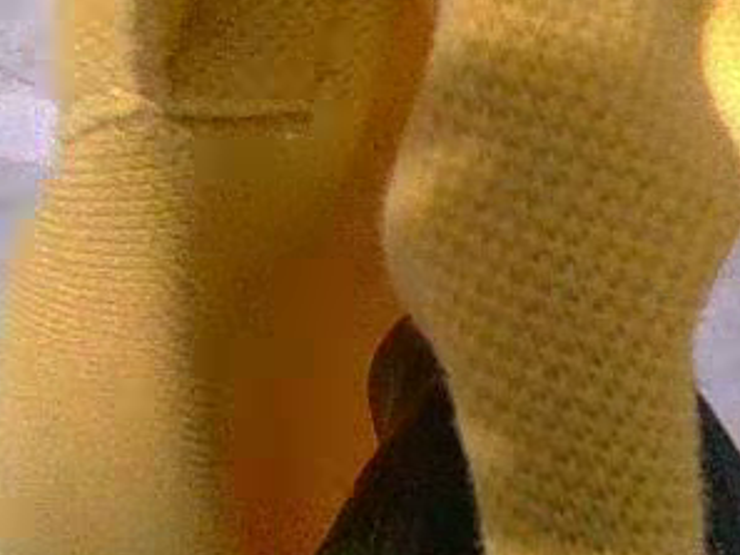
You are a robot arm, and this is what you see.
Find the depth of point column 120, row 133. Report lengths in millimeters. 83mm
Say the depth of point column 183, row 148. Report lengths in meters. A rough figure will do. 0.08m
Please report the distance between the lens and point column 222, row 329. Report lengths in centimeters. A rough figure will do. 9cm
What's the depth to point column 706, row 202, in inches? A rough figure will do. 2in
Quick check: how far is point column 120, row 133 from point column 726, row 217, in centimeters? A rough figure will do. 5cm
